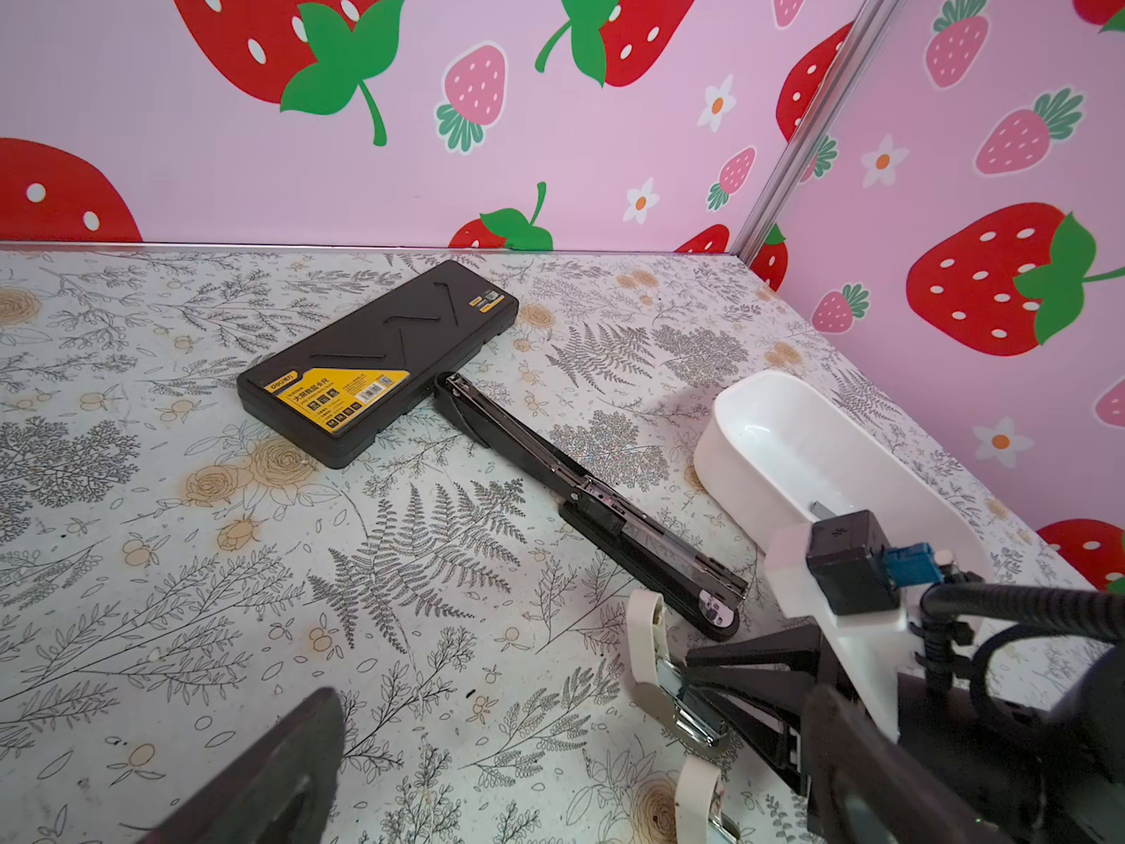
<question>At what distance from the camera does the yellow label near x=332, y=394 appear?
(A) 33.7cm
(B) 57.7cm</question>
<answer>(A)</answer>
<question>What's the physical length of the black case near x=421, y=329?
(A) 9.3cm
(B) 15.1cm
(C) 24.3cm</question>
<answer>(C)</answer>
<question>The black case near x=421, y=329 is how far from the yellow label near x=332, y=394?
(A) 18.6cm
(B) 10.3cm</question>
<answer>(B)</answer>
